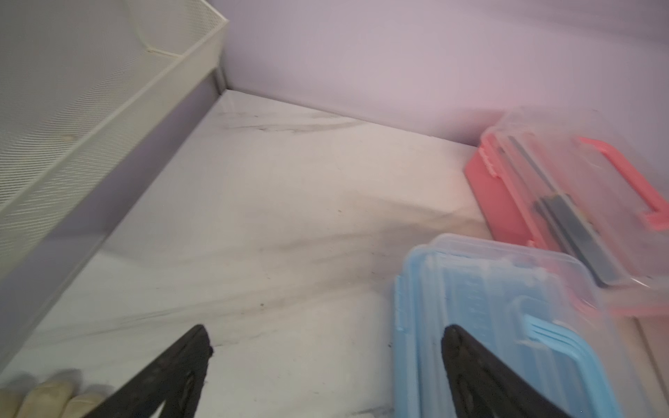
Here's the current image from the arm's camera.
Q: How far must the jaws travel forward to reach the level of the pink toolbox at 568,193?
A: 20.1 centimetres.
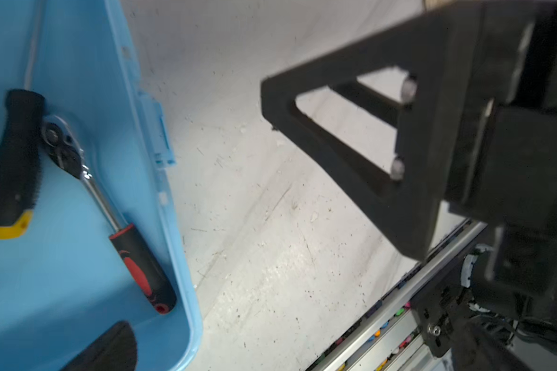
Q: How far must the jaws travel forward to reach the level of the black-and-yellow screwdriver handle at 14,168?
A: 11.9 centimetres.
